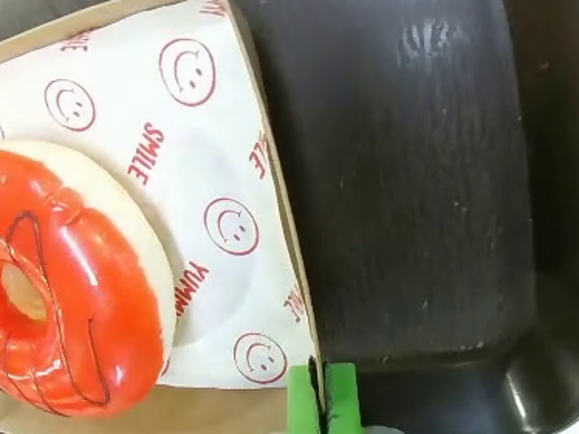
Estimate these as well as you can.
estimated 3D distance, the red-glazed donut at (41, 275) to the spot at (301, 161) ... 8.8 centimetres
farther from camera (the red-glazed donut at (41, 275) vs the spot at (301, 161)) ... The spot at (301, 161)
the cardboard box at (229, 166) depth value ... 14.9 centimetres
range to the spot at (28, 270) ... 14.3 centimetres
the spot at (172, 310) range from camera ... 15.5 centimetres
proximity winner the spot at (356, 200) vs the spot at (39, 130) ... The spot at (39, 130)
